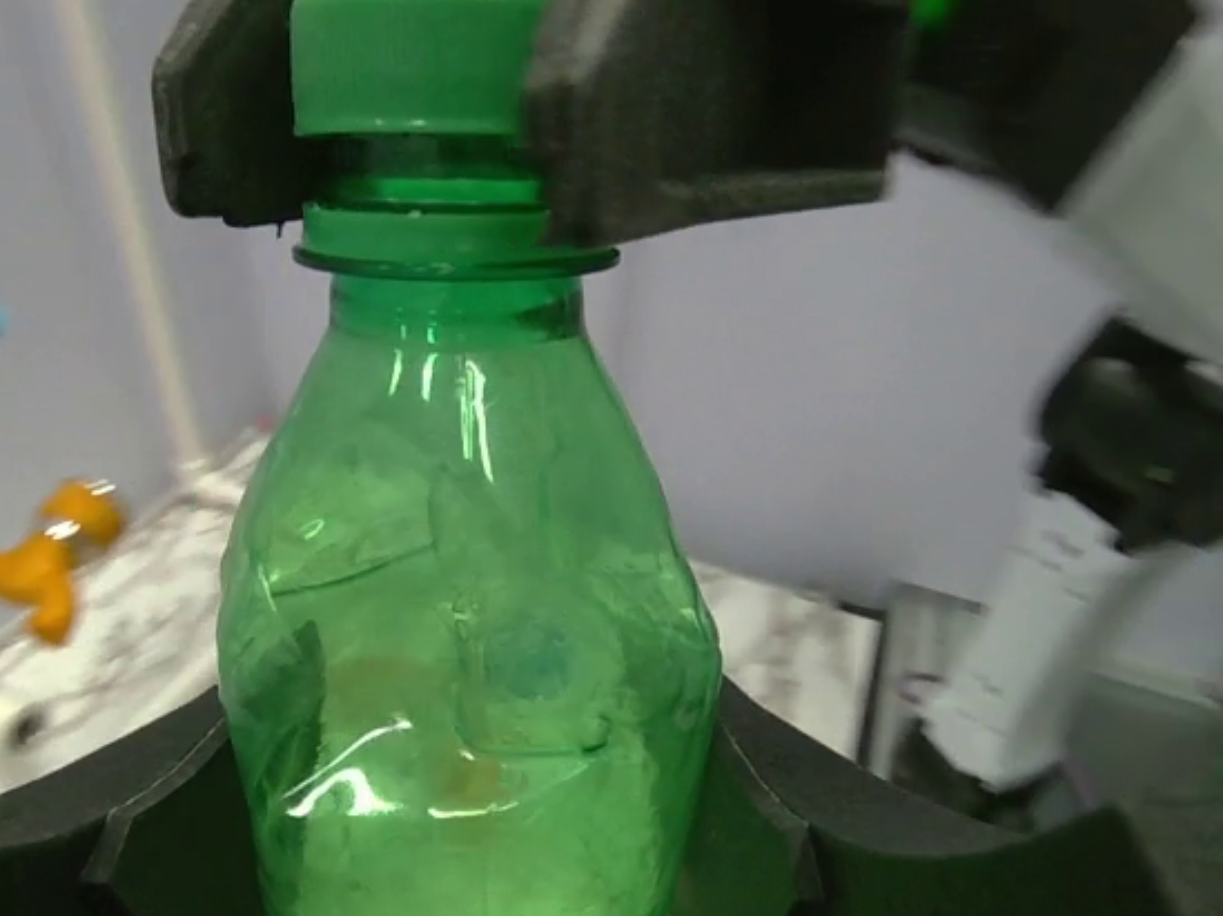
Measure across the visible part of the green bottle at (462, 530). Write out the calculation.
True span: about 4.7 cm
Edge pixels: (232, 530), (669, 530)
Apparent span = 669 - 232 = 437 px
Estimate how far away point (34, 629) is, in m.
0.389
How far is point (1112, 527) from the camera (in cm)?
40.0
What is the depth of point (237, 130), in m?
0.075
